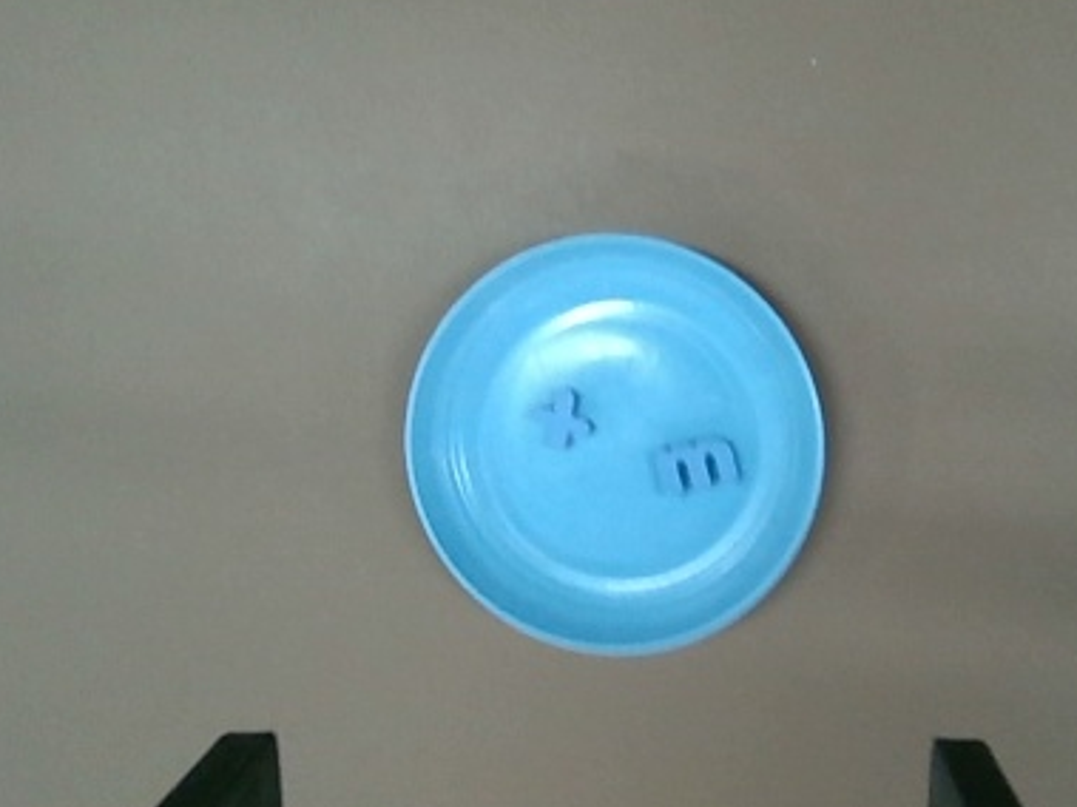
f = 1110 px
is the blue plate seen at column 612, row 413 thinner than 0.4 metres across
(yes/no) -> yes
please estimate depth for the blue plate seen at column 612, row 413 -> about 21 inches
